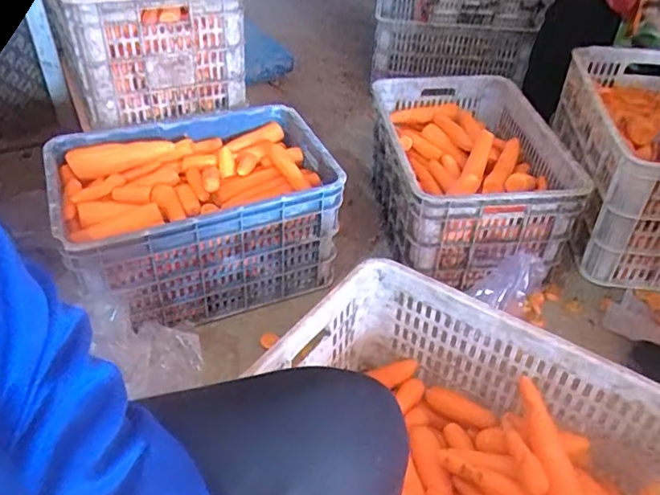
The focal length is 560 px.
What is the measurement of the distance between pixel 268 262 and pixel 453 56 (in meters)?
1.07

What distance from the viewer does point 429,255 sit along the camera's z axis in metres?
1.17

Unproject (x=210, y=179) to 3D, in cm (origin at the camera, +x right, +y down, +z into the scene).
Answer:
(-24.3, -13.8, 113.9)

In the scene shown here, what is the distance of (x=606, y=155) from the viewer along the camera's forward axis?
1276mm

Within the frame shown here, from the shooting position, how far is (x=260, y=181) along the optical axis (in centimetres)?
115.4

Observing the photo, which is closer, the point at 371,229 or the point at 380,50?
the point at 371,229

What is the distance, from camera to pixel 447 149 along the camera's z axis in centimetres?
136.6

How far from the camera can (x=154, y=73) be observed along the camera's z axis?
116.2 centimetres

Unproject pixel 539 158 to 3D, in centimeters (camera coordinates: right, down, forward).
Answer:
(47.0, -19.9, 125.6)

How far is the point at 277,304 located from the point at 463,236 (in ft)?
1.34

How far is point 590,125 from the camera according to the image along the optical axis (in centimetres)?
136.4

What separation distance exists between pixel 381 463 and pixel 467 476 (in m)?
0.41

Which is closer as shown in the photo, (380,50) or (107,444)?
(107,444)

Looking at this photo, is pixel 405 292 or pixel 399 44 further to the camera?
pixel 399 44

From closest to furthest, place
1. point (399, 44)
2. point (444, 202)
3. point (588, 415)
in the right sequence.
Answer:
point (588, 415) < point (444, 202) < point (399, 44)

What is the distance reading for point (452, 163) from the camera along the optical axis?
1268 millimetres

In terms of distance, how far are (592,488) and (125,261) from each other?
0.80m

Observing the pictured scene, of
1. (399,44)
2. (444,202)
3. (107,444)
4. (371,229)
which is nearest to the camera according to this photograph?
(107,444)

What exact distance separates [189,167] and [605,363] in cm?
84.7

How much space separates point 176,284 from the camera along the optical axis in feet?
3.47

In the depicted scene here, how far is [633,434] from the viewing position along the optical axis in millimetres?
760

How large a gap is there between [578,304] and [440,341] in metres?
0.49

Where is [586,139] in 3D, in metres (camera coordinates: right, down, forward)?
(0.630, -0.266, 1.378)
